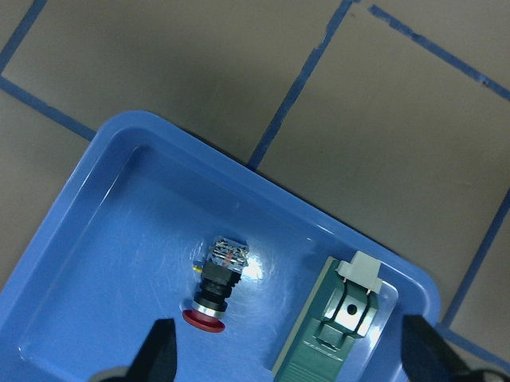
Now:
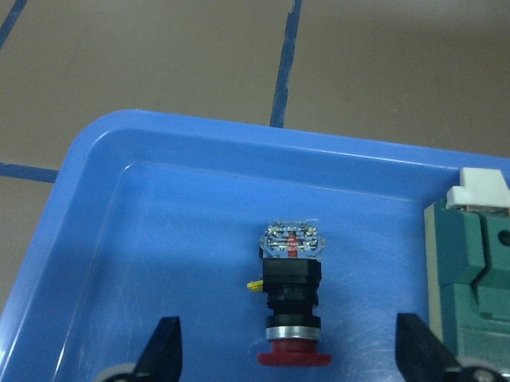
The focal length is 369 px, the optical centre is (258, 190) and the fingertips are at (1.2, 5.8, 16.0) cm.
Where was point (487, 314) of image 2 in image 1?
[321, 340]
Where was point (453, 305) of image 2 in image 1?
[306, 327]
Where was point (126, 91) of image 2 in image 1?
[152, 77]
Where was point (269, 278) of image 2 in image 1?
[205, 275]
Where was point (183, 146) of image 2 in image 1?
[184, 154]
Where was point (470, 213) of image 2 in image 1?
[342, 284]
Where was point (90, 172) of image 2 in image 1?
[109, 152]
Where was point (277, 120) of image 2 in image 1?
[261, 148]
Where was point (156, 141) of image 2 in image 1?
[164, 143]
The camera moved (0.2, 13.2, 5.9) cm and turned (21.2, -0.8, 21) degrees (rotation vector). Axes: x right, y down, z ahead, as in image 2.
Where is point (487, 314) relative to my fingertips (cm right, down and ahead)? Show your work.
Match in image 1: (321, 340)
Lens distortion: small
Corrected for the turn = (321, 340) rotated by (-21.2, 0.8, -21) degrees = (434, 488)
Disparity in y = 488 - 314 = 174 px
Pixels from centre = 488 - 190 = 298 px
Depth = (focal length * move down - pixels from centre * move ahead) / disparity = (369 * 13.2 - 298 * 5.9) / 174 = (4870.8 - 1758.2) / 174 = 3112.6 / 174 = 17.9 cm
Right of the camera = (x - centre x) * depth / focal length = (487 - 258) * 17.9 / 369 = 11.1 cm
Down from the camera = (y - centre y) * depth / focal length = (314 - 190) * 17.9 / 369 = 6.0 cm
From the fingertips = (right, down, depth) - fingertips = (11.1, 6.0, 17.9) - (1.2, 5.8, 16.0) = (9.9, 0.2, 1.9) cm
Between the fingers? no
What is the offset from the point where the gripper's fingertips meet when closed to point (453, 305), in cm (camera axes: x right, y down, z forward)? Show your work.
Match in image 1: (306, 327)
Lens distortion: small
Corrected for the turn = (306, 327) rotated by (-21.2, 0.8, -21) degrees = (409, 477)
Disparity in y = 477 - 305 = 172 px
Pixels from centre = 477 - 190 = 287 px
Depth = (focal length * move down - pixels from centre * move ahead) / disparity = (369 * 13.2 - 287 * 5.9) / 172 = (4870.8 - 1693.3) / 172 = 3177.5 / 172 = 18.5 cm
Right of the camera = (x - centre x) * depth / focal length = (453 - 258) * 18.5 / 369 = 9.8 cm
Down from the camera = (y - centre y) * depth / focal length = (305 - 190) * 18.5 / 369 = 5.8 cm
From the fingertips = (right, down, depth) - fingertips = (9.8, 5.8, 18.5) - (1.2, 5.8, 16.0) = (8.6, 0.0, 2.5) cm
Between the fingers? no
